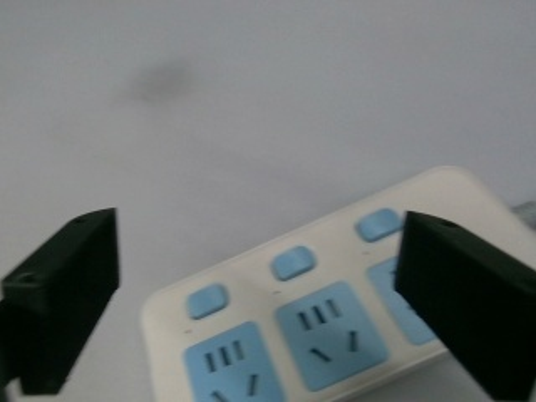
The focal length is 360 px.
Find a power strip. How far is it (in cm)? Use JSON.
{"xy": [288, 325], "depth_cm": 14.6}
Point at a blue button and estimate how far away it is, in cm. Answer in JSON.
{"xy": [293, 263], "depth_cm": 15.8}
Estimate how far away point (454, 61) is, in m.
0.23
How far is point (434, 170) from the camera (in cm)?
16.9
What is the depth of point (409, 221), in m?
0.09
